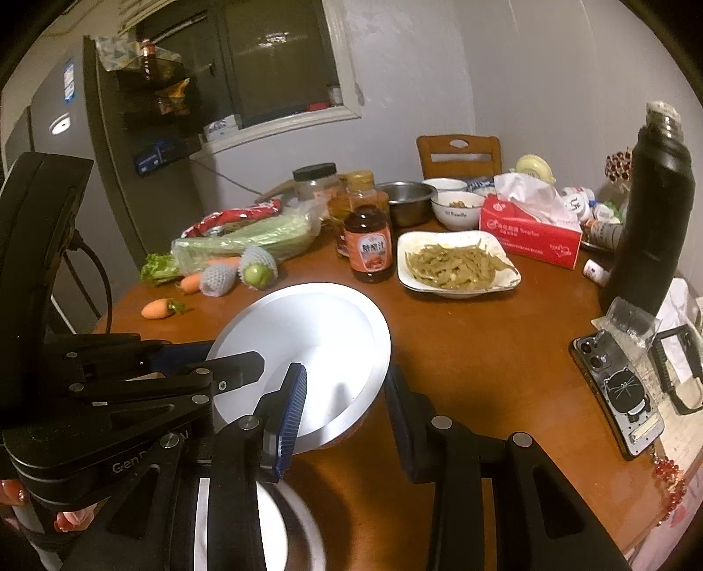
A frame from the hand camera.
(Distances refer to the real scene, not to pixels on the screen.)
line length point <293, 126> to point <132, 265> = 97 cm
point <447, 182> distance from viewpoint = 57 cm
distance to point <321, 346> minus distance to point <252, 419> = 10 cm
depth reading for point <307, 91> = 106 cm
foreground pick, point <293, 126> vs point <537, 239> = point <537, 239>
